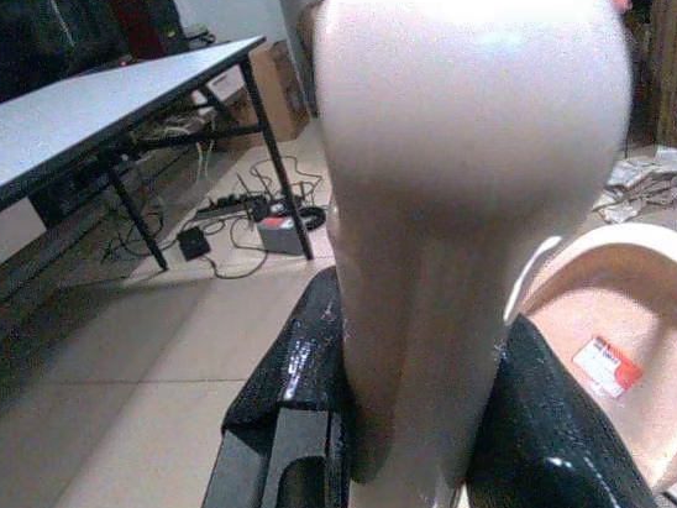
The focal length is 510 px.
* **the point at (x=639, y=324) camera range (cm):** 54.1
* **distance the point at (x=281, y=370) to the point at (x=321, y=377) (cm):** 0.6
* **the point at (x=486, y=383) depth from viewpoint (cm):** 5.9
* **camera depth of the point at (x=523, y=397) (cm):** 6.1
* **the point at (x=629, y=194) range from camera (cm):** 129.8
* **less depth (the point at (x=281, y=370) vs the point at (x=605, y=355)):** point at (x=281, y=370)
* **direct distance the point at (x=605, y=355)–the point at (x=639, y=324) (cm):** 5.0
